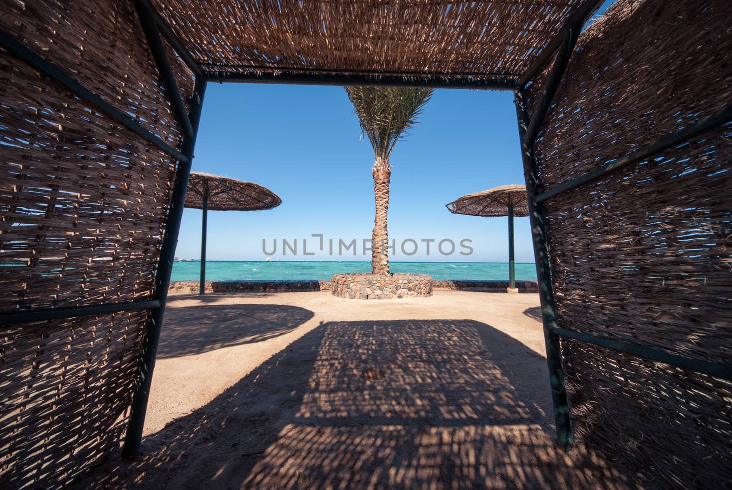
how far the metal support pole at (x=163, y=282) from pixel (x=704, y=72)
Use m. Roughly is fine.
2.6 m
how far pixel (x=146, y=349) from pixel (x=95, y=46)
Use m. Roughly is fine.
1.4 m
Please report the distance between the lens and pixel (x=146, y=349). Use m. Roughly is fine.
1.7 m
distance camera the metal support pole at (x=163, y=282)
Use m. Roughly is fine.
1.7 m
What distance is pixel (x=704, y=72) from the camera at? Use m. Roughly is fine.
1.3 m
